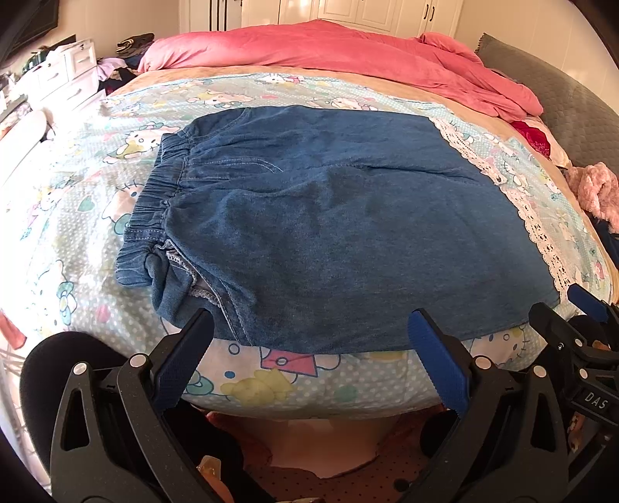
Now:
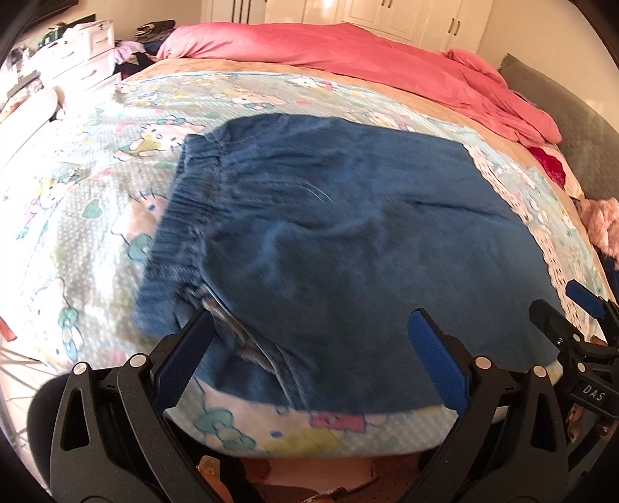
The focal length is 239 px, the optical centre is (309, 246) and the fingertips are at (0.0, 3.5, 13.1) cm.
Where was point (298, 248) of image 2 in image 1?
[246, 207]
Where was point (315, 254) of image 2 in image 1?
[261, 211]
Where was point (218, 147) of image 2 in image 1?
[189, 141]
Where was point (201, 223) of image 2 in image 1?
[170, 197]
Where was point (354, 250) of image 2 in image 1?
[298, 207]
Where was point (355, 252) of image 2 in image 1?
[299, 208]
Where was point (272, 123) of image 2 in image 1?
[237, 117]
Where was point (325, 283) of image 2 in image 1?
[269, 234]
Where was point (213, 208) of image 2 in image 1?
[181, 187]
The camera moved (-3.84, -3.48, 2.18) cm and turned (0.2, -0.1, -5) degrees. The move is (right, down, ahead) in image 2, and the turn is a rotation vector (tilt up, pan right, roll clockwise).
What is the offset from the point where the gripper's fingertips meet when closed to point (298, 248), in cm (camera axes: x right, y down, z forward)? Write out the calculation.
In image 1: (246, 207)
Lens distortion: small
With the camera's turn undone = (246, 207) rotated by (-0.2, 0.1, 5) degrees = (250, 203)
Shift in x = 250 - 298 = -48 px
Pixels from centre = 250 - 309 = -59 px
Depth = (focal length · move right - pixels from centre · move ahead) / shift = (239 · (-3.84) - (-59) · 2.18) / (-48) = (-917.76 - (-128.62)) / (-48) = -789.14 / (-48) = 16.4 cm
Right of the camera = (x - centre x) · depth / focal length = (298 - 309) · 16.4 / 239 = -0.8 cm
Down from the camera = (y - centre y) · depth / focal length = (248 - 246) · 16.4 / 239 = 0.1 cm
Offset = (right, down, depth) - fingertips = (-0.8, 0.1, 16.4) - (0.0, 3.5, 13.1) = (-0.8, -3.4, 3.3) cm
Between the fingers? no
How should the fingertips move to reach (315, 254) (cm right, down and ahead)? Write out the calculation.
In image 1: (261, 211)
Lens distortion: small
With the camera's turn undone = (261, 211) rotated by (-0.2, 0.1, 5) degrees = (265, 208)
Shift in x = 265 - 315 = -50 px
Pixels from centre = 265 - 309 = -44 px
Depth = (focal length · move right - pixels from centre · move ahead) / shift = (239 · (-3.84) - (-44) · 2.18) / (-50) = (-917.76 - (-95.92)) / (-50) = -821.84 / (-50) = 16.4 cm
Right of the camera = (x - centre x) · depth / focal length = (315 - 309) · 16.4 / 239 = 0.4 cm
Down from the camera = (y - centre y) · depth / focal length = (254 - 246) · 16.4 / 239 = 0.5 cm
Offset = (right, down, depth) - fingertips = (0.4, 0.5, 16.4) - (0.0, 3.5, 13.1) = (0.4, -3.0, 3.3) cm
Between the fingers? no
